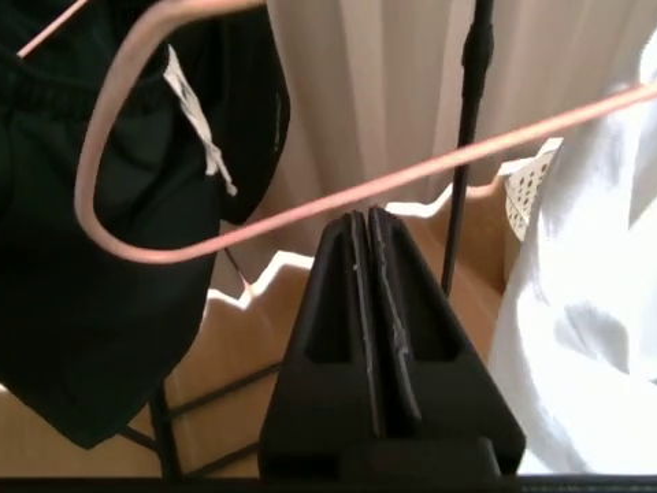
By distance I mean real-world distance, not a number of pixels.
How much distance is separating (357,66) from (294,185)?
32.3 centimetres

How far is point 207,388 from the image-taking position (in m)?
1.158

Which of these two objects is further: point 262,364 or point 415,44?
point 262,364

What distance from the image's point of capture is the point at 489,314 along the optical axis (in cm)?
115.1

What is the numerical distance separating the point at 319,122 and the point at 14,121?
72.2cm

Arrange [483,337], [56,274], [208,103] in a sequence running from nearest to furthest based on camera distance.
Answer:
[56,274], [208,103], [483,337]

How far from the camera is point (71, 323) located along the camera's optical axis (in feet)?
1.308

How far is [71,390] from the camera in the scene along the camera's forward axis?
432 millimetres

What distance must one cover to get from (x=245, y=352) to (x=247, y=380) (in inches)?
3.09

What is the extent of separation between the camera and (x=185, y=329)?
21.58 inches

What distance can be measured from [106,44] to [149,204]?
14.2 centimetres

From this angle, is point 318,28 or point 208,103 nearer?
point 208,103

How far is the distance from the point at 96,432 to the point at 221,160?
0.325 m

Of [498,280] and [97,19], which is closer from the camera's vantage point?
[97,19]

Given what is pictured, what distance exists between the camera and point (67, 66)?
13.88 inches

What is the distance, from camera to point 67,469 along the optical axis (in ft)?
3.608

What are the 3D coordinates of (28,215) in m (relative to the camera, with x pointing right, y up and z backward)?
(-0.215, 0.022, -0.317)

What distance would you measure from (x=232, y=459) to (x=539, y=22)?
3.980 ft

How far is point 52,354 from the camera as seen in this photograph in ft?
1.304

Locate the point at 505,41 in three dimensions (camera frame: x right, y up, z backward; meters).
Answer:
(0.390, 0.451, -0.976)

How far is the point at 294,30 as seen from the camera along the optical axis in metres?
0.782

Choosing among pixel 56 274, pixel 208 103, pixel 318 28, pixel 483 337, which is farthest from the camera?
pixel 483 337

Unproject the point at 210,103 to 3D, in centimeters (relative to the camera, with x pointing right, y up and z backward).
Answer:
(-12.9, 15.6, -48.6)
